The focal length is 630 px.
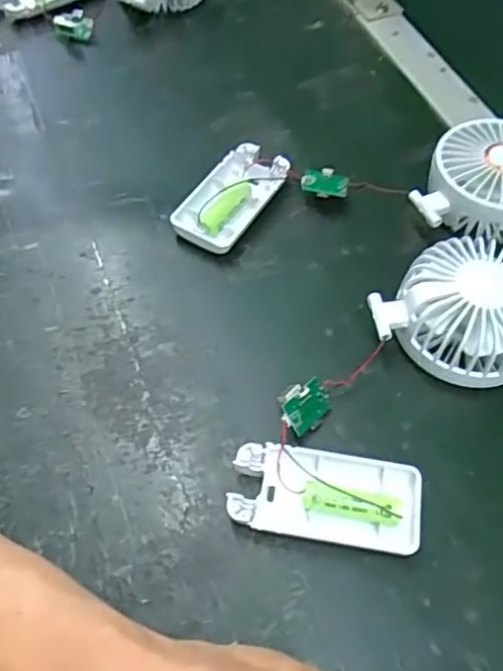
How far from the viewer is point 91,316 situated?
0.39 meters

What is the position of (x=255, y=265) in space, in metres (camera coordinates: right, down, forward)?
(0.003, -0.047, 0.417)

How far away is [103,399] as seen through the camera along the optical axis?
0.36m

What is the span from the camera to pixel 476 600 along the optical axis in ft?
0.97

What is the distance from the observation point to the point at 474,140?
0.42m

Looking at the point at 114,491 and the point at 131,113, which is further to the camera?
the point at 131,113

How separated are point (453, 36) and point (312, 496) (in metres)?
0.47

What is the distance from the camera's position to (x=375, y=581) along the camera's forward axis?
30.0cm

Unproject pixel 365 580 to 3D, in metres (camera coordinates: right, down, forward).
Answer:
(0.055, 0.120, 0.301)

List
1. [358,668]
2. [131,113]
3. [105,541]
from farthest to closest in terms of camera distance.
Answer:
[131,113], [105,541], [358,668]

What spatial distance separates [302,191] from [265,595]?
0.27m

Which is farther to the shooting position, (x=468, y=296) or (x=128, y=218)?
(x=128, y=218)

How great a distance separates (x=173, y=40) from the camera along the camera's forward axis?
1.828 ft

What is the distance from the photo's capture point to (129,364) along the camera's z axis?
368 mm

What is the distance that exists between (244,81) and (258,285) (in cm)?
22.0

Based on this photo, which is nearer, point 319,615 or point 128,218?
point 319,615

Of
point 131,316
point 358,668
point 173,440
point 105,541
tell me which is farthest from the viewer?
point 131,316

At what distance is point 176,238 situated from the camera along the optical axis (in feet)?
1.40

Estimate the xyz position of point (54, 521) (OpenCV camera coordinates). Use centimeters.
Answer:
(-9.9, 9.4, 31.7)

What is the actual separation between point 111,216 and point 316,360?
0.575ft

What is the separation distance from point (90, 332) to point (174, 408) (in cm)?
7.4

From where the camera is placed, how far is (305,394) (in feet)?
1.11
